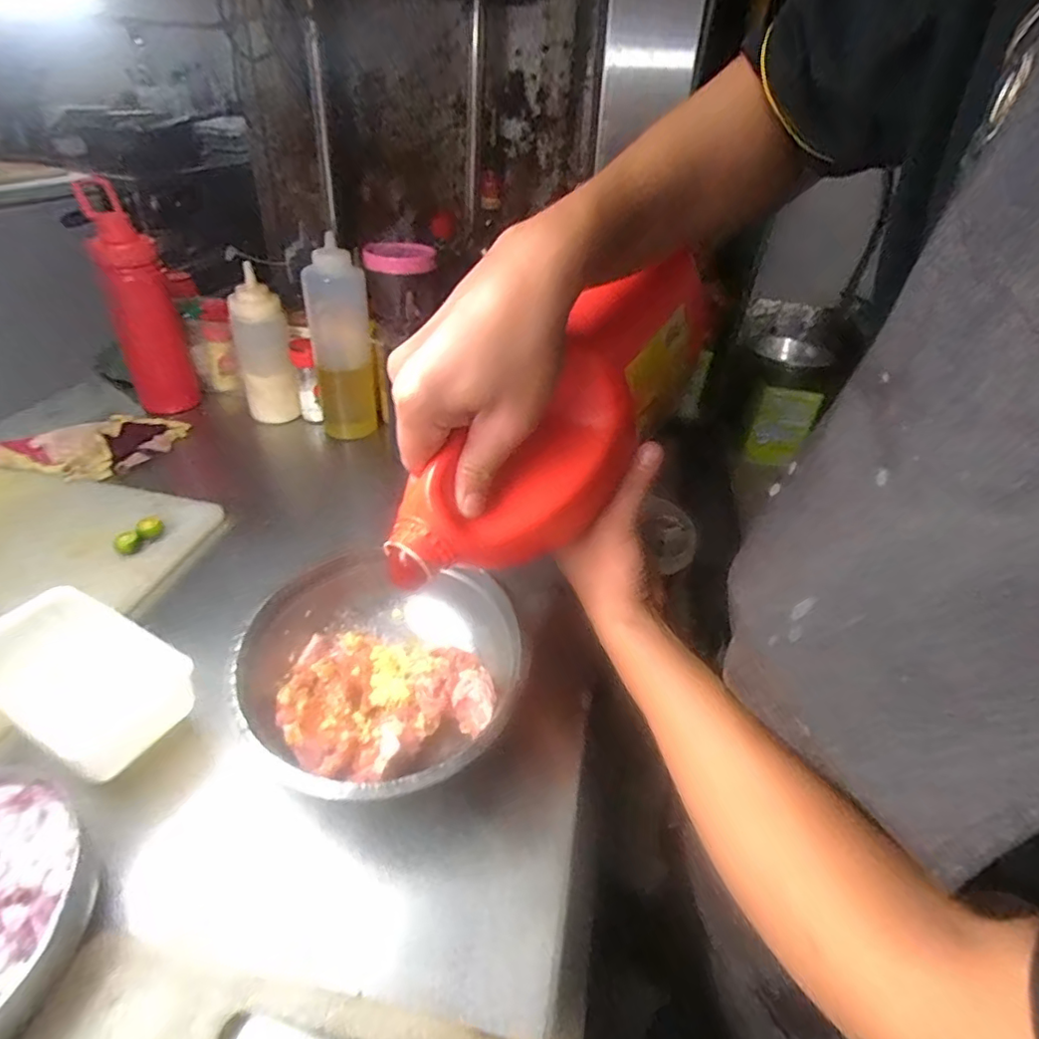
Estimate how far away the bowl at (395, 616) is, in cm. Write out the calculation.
Edge pixels: (229, 679), (524, 679)
Real size ~ 21.5 cm
Size in pixels = 524 - 229 = 295 px
Focal length ~ 560 px
Depth = focal length * real size / size in pixels = 560 * 21.5 / 295 = 40.8 cm
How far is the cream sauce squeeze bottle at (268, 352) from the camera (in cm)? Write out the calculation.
Edge pixels: (247, 260), (276, 424)
Real size ~ 22.0 cm
Size in pixels = sqrt((276 - 247)**2 + (424 - 260)**2) = 167 px
Depth = focal length * real size / size in pixels = 560 * 22.0 / 167 = 73.8 cm
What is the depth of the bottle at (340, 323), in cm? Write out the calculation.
Edge pixels: (325, 231), (355, 439)
Real size ~ 26.9 cm
Size in pixels = sqrt((355 - 325)**2 + (439 - 231)**2) = 210 px
Depth = focal length * real size / size in pixels = 560 * 26.9 / 210 = 71.7 cm
